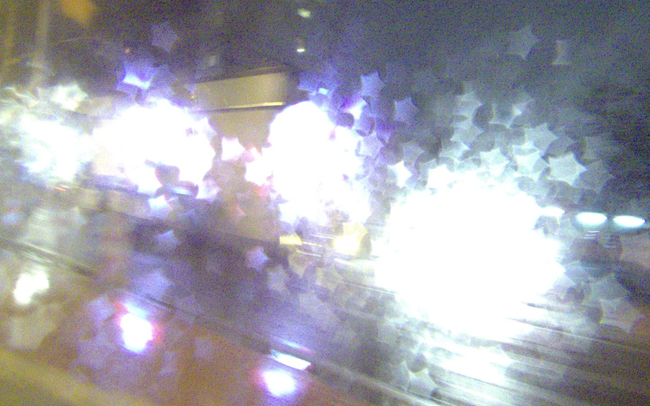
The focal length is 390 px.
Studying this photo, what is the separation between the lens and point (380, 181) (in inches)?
577

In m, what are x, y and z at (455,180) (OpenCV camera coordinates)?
(7.26, -1.21, 22.30)

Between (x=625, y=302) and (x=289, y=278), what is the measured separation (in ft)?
28.2

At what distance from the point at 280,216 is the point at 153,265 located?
3.82 meters

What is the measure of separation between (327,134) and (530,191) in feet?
231

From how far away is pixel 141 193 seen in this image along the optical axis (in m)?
10.4

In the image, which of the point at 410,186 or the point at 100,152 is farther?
the point at 410,186

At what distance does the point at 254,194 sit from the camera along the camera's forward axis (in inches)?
388

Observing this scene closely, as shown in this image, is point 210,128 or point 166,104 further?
point 166,104

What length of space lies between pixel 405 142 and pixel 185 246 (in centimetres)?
991

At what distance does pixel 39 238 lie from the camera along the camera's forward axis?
7389mm

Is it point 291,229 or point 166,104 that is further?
point 166,104

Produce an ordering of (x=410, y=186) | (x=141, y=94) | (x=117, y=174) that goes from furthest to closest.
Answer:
(x=410, y=186) → (x=141, y=94) → (x=117, y=174)

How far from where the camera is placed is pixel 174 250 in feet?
28.3

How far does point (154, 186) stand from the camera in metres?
10.2

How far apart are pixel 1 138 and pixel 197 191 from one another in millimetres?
13445

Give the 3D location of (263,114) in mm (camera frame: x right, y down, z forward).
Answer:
(-1547, -2120, 9861)

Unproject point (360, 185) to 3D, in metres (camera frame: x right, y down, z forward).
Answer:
(1.18, -0.58, 13.39)

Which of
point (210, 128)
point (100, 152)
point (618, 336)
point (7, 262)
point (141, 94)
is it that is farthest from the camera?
point (100, 152)

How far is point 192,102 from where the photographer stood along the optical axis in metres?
11.3

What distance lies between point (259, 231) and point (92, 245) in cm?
399

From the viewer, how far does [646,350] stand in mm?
5577

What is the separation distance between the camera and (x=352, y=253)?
36.0 feet
